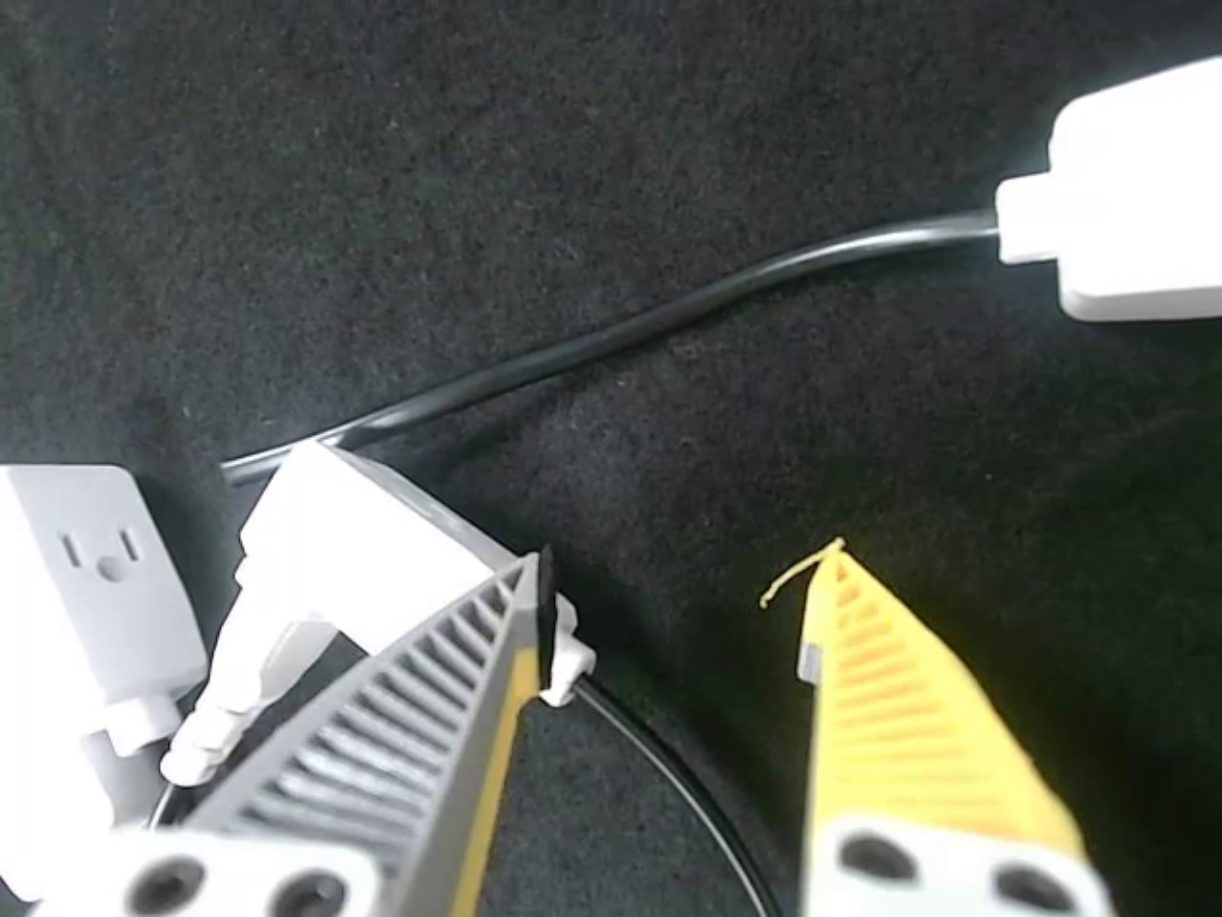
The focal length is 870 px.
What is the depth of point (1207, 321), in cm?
12.4
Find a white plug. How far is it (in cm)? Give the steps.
Location: (1127, 201)
Edge pixels: (1109, 90), (1109, 319)
Apparent size = 319 - 90 = 229 px
Actual size: about 3.0 cm
Depth = focal length * actual size / apparent size = 870 * 3.0 / 229 = 11.4 cm
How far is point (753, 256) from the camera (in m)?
0.147
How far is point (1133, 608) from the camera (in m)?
0.122
